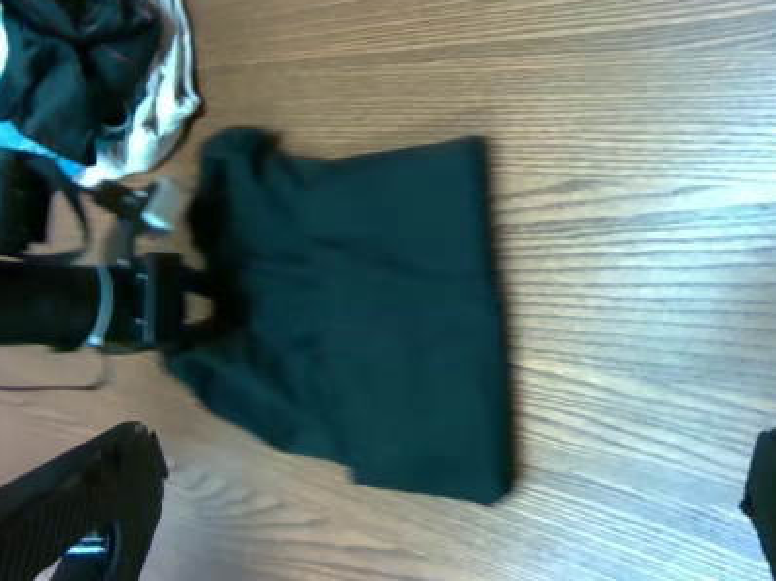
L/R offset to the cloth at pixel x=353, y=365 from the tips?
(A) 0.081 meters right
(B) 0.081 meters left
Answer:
B
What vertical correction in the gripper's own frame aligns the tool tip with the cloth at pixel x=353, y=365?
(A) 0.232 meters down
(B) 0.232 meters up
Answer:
A
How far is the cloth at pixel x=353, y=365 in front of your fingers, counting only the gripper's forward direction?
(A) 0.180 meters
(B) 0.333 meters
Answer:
B
